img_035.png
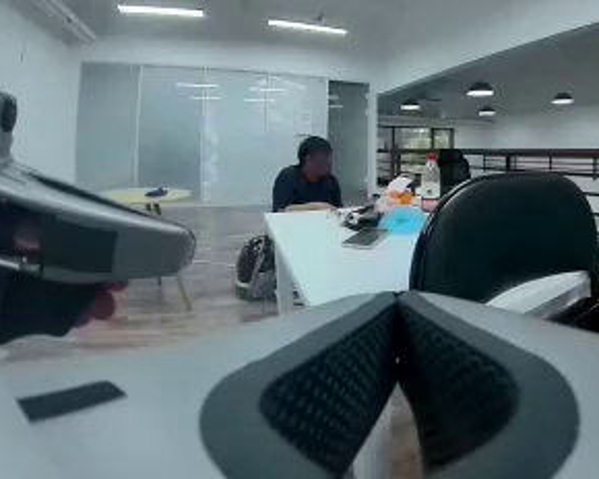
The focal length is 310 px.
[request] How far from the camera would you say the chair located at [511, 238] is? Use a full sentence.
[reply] Seen from the camera, the chair located at [511, 238] lies at a depth of 43 cm.
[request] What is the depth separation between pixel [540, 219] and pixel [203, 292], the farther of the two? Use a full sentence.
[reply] Along the viewing axis, pixel [203, 292] lies beyond pixel [540, 219] by 221 cm.
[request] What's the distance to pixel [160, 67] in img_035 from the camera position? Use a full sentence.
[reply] The range from the camera to pixel [160, 67] in img_035 is 543 cm.
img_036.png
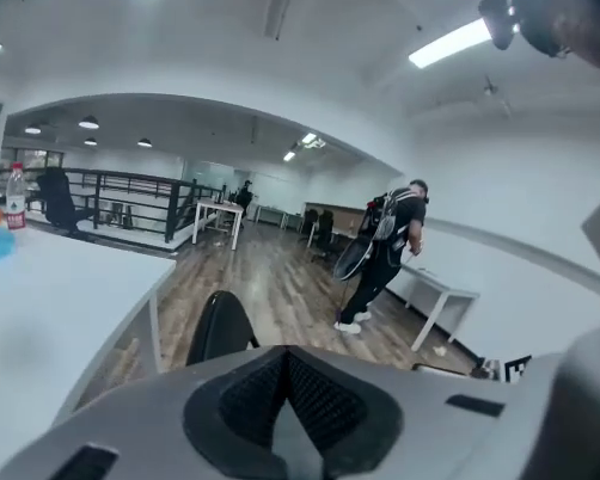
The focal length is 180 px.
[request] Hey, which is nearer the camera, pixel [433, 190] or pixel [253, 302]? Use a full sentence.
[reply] Pixel [433, 190] and pixel [253, 302] differ in depth, and the closer of them is pixel [253, 302].
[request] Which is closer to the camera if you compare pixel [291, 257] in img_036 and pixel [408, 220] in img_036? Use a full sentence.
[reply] Of pixel [291, 257] in img_036 and pixel [408, 220] in img_036, nearest the camera position is pixel [408, 220] in img_036.
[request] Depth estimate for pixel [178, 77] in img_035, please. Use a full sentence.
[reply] Pixel [178, 77] in img_035 has a depth from the camera of 550 cm.
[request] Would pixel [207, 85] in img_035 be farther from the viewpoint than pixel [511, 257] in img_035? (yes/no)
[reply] yes
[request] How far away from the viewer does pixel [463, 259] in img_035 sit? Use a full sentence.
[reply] In camera coordinates, pixel [463, 259] in img_035 has a depth of 40 cm.
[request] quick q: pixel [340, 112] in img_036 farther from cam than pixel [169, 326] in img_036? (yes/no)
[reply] yes
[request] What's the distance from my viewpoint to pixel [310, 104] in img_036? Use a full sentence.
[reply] Measured from the camera, pixel [310, 104] in img_036 is 247 cm away.
